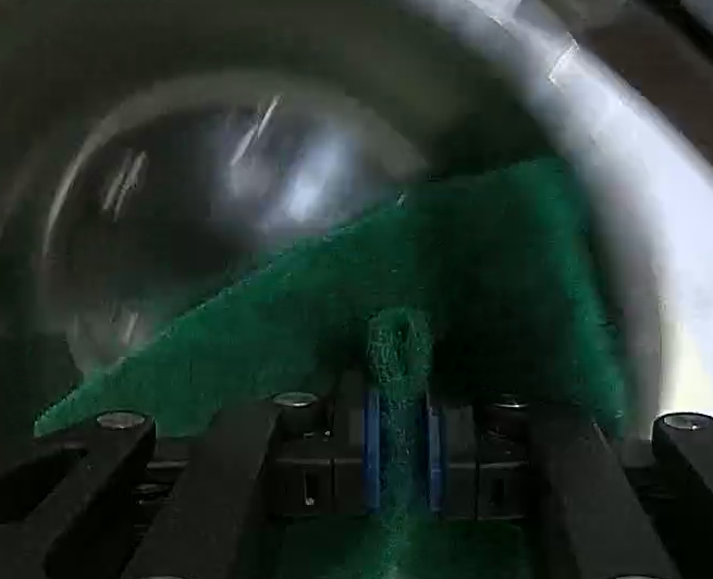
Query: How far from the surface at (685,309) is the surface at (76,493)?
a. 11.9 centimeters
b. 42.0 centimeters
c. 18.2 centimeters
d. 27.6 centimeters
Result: d
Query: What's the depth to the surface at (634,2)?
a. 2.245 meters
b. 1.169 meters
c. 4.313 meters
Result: a
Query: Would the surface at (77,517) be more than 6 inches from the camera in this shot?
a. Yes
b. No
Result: b
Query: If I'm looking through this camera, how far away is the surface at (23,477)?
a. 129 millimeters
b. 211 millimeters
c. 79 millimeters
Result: c
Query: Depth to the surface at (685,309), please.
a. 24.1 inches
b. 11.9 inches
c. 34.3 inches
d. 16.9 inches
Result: b
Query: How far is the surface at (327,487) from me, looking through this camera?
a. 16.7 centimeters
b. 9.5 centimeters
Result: b
